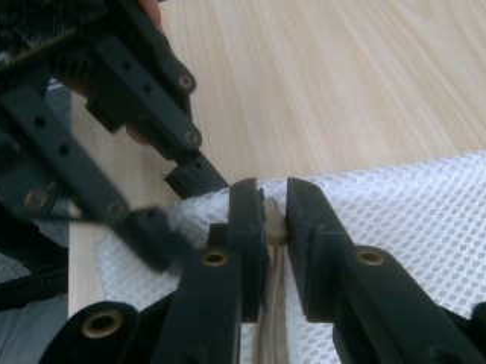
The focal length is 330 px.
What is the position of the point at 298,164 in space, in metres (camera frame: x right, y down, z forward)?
(0.029, -0.009, 0.172)

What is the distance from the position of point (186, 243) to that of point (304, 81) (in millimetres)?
121

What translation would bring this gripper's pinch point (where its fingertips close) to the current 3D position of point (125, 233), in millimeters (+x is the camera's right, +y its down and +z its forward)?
(-51, 12, 9)

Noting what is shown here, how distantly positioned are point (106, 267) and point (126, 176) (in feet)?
0.166

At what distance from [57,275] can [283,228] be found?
0.306 meters

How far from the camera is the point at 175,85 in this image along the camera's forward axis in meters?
0.136

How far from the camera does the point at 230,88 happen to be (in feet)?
0.648

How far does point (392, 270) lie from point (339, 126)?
4.97 inches

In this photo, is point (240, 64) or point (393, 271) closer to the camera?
point (393, 271)

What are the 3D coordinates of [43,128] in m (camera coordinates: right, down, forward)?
(-0.063, -0.017, 0.103)

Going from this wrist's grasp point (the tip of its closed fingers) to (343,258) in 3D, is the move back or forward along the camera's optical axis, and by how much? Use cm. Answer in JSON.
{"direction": "back", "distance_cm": 4.6}

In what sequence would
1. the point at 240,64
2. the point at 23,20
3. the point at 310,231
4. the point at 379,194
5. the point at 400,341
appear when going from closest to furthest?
the point at 400,341 < the point at 310,231 < the point at 23,20 < the point at 379,194 < the point at 240,64

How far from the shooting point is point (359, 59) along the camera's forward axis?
192 mm

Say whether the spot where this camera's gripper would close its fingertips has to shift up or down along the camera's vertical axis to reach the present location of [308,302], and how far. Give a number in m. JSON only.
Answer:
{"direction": "down", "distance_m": 0.020}

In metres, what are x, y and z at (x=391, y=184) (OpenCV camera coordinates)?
(0.071, 0.001, 0.159)

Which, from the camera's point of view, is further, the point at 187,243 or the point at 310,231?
the point at 187,243

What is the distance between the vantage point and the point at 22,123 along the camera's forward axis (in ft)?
0.328

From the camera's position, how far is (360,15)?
0.204 metres

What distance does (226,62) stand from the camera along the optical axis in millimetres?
205

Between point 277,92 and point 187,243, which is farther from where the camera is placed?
point 277,92

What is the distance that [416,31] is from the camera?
19.4 cm

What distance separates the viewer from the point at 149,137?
14.2 centimetres

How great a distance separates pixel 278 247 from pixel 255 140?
0.098m

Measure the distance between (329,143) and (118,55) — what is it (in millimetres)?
109

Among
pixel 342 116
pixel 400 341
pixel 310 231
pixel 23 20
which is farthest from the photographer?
pixel 342 116

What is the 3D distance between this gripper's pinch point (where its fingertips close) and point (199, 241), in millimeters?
31

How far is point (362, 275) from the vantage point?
0.060 metres
